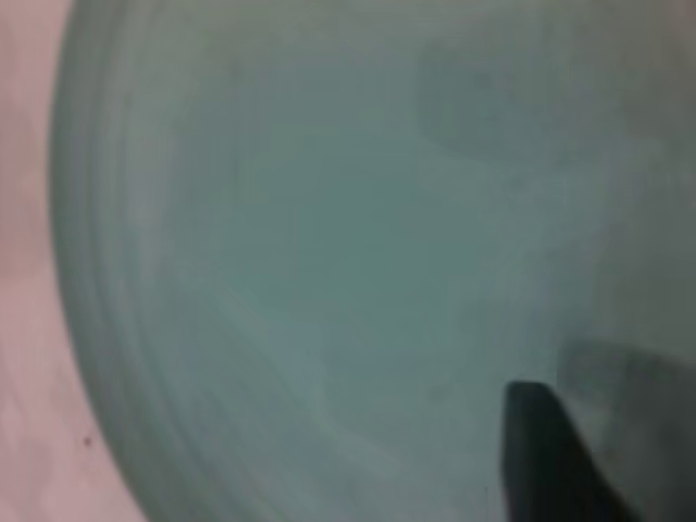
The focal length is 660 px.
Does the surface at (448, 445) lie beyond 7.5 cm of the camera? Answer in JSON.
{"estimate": true}
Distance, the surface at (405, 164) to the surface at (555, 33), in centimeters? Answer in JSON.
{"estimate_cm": 4.1}
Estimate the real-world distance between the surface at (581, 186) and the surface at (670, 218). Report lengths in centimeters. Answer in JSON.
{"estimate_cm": 1.7}
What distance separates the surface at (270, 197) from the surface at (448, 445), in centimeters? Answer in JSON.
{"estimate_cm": 7.9}
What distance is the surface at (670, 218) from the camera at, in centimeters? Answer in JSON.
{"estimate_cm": 11.5}
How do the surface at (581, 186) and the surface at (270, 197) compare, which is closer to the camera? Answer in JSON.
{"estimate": "surface at (581, 186)"}
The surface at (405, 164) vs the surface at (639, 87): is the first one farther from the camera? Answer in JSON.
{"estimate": true}
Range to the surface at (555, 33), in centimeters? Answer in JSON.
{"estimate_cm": 12.3}
